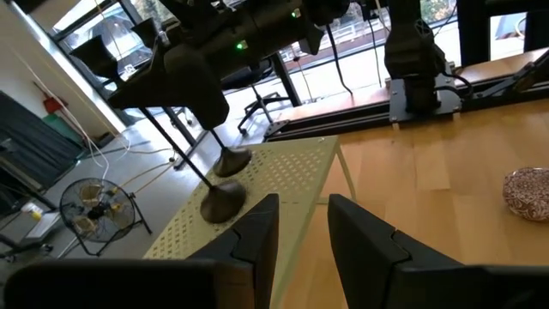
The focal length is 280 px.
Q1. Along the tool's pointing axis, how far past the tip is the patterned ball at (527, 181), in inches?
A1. approximately 8.0in

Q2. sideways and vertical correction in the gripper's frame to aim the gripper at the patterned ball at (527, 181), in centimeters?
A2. 28.8cm right, then 8.4cm down

